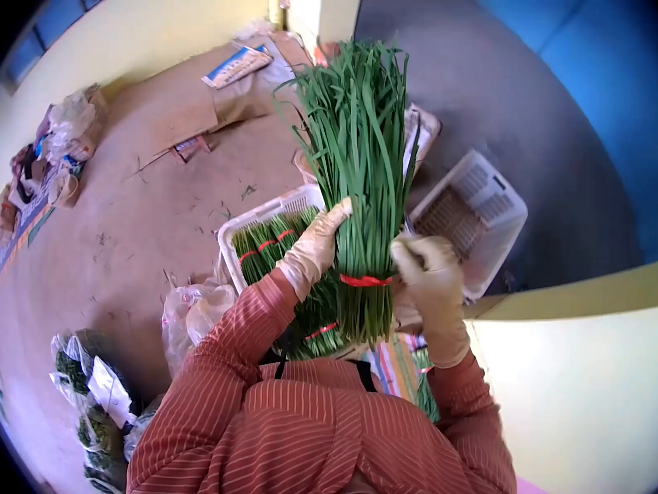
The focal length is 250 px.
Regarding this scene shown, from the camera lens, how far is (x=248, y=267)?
3.299 ft

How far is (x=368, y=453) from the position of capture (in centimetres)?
16.7

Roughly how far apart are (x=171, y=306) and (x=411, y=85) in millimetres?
2497

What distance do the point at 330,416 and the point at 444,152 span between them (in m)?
1.835

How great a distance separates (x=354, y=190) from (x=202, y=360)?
0.289 m

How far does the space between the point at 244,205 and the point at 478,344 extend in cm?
140.9

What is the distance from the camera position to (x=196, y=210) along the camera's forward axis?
136.1 cm

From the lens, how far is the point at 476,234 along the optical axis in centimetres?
136.1

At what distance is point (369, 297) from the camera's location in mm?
358

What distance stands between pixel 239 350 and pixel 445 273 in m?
0.272

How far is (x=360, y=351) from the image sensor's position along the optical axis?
2.835 ft

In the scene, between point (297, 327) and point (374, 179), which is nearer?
point (374, 179)

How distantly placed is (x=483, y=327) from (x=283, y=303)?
1.004m

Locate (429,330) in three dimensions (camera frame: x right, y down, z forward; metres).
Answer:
(0.122, 0.102, 0.281)

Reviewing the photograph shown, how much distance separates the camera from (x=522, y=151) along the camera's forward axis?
1473 mm

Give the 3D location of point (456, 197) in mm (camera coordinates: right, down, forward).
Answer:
(779, -313, 1396)

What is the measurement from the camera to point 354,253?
353 millimetres

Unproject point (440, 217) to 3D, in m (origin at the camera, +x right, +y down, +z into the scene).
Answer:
(0.654, -0.177, 1.380)

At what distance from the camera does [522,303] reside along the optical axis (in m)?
1.021
